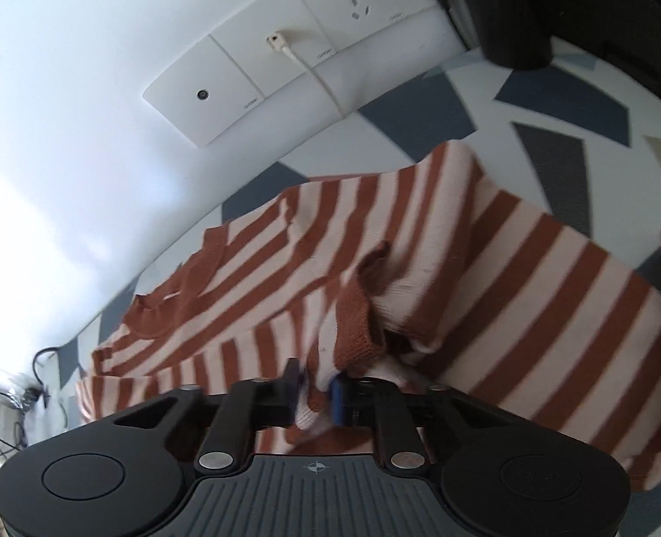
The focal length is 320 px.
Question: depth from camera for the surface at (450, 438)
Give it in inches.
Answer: Roughly 2.5 in

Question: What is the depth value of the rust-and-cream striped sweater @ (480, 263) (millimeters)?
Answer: Roughly 176 mm

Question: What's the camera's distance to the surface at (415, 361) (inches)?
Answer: Roughly 6.0 in

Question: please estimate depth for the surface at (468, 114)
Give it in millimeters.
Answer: Roughly 237 mm

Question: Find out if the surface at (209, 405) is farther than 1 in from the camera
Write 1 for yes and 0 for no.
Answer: 1

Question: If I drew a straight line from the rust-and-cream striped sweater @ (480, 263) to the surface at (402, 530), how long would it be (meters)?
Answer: Roughly 0.164 m

